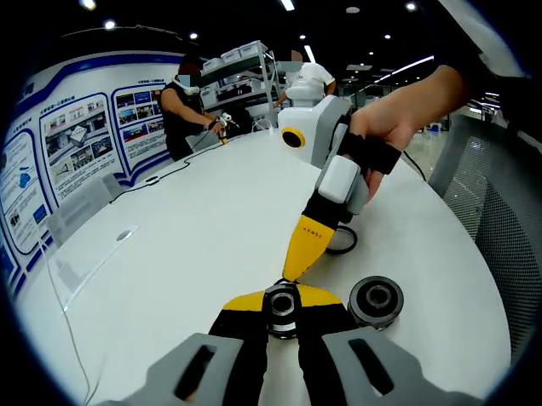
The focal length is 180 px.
the wheel located at (282, 306) to the point at (274, 92) dist: 2982 mm
lens-to-person located at (182, 111) distance: 963 mm
farther target (the wheel located at (282, 306), the point at (248, 60)): the point at (248, 60)
3D dist the point at (410, 216) to the person located at (182, 111): 1247 mm
depth diff the point at (274, 92) - the point at (410, 216): 2288 mm
Euclidean distance the point at (248, 60) to the point at (411, 191): 2448 mm
the point at (238, 161)/the point at (411, 191) farther from lens: the point at (238, 161)
